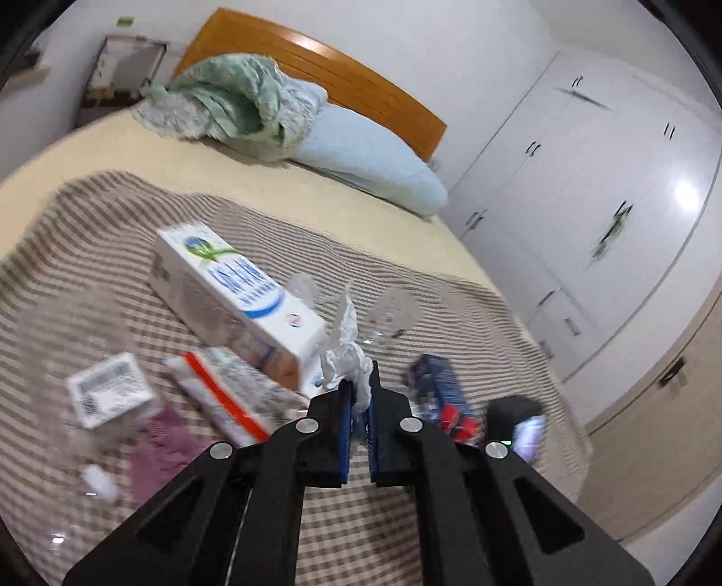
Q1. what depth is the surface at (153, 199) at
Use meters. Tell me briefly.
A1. Around 0.302 m.

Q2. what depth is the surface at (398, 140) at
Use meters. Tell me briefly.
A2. Around 1.177 m.

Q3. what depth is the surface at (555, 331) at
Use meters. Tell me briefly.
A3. Around 1.265 m.

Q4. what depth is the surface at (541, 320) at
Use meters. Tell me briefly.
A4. Around 1.345 m.

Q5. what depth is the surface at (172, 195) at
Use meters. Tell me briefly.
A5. Around 0.343 m.

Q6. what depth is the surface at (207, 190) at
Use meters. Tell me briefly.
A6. Around 0.477 m.

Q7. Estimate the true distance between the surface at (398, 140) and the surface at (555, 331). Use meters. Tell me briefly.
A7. The distance is about 1.312 m.

